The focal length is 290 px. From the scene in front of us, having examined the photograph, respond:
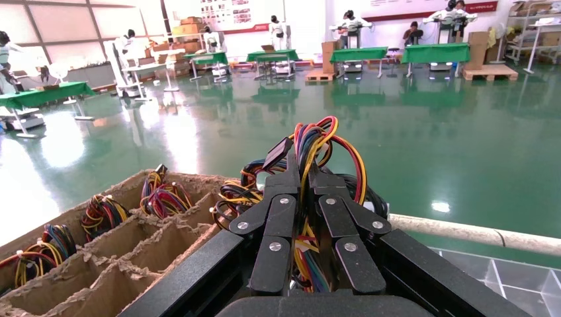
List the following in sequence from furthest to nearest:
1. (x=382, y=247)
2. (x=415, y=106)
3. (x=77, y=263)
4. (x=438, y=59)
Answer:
(x=438, y=59) > (x=415, y=106) > (x=77, y=263) > (x=382, y=247)

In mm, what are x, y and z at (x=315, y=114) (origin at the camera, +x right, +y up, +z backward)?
(475, 672, -4169)

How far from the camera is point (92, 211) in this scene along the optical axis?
1.476ft

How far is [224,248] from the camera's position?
3.59 inches

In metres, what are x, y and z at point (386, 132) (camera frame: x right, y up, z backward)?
(1.197, 0.332, -3.325)

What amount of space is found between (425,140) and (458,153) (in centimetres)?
37.1

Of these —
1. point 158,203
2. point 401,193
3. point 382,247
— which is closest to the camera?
point 382,247

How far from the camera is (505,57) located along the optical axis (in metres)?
6.319

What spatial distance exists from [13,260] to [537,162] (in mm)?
3296

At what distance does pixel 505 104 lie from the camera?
12.987 feet

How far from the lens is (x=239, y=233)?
0.098 m

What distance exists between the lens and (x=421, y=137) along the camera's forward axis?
311.6cm

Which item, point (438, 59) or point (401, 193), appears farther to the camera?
point (438, 59)

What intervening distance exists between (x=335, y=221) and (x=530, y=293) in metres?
0.521

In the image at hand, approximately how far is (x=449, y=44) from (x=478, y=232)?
6339mm

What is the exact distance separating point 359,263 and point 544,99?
547.0 cm

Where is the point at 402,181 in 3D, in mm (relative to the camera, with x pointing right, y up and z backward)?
(963, -163, -2318)

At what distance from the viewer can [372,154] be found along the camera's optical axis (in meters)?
2.833

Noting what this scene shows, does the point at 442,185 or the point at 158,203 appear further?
the point at 442,185

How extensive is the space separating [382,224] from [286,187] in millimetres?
45

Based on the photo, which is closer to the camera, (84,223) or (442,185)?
(84,223)

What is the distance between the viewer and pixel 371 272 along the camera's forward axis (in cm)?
8.0

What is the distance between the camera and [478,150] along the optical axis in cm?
274.3
